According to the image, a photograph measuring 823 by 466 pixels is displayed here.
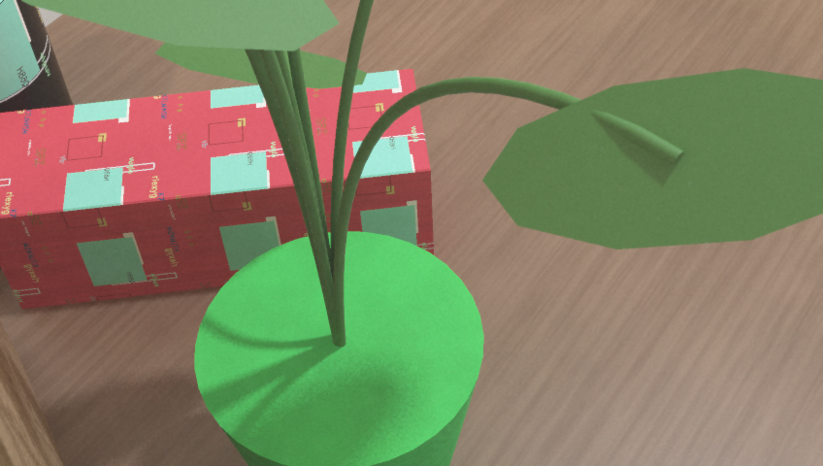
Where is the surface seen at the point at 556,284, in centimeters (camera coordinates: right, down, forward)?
(7.7, 2.8, 60.8)

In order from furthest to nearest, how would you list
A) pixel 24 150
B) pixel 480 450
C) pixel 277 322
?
pixel 24 150
pixel 480 450
pixel 277 322

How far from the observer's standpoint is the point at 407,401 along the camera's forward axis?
1.449 ft

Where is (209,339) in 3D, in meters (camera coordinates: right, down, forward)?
(-0.082, 0.043, 0.464)

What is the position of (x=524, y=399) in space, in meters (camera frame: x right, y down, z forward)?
(0.056, 0.082, 0.563)

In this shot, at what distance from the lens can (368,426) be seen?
1.427 ft

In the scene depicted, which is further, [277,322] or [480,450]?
[480,450]

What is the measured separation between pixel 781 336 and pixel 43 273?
14.96 inches

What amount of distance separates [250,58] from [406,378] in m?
0.159

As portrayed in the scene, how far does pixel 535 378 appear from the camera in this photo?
570mm

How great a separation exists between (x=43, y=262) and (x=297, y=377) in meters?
0.200

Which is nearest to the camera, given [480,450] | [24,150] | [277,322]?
[277,322]

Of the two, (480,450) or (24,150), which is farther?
(24,150)

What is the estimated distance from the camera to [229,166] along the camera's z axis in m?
0.572

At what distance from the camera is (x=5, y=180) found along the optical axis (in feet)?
1.876

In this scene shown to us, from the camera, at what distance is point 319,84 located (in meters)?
0.431

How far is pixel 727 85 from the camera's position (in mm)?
241

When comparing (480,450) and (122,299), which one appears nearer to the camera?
(480,450)

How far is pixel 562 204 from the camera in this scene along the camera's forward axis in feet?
0.828

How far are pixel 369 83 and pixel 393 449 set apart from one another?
241mm

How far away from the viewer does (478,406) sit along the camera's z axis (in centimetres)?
56.1

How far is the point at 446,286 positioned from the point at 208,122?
18.5 cm

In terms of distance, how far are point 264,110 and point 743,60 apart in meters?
0.313
